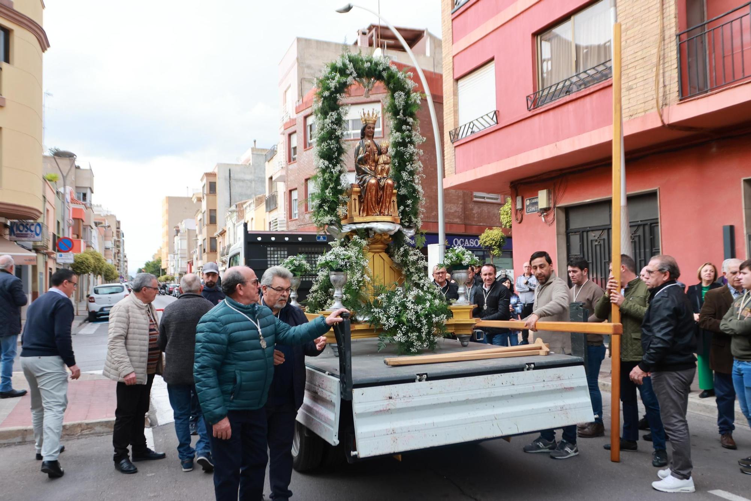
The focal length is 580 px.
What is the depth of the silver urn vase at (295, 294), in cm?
655.1
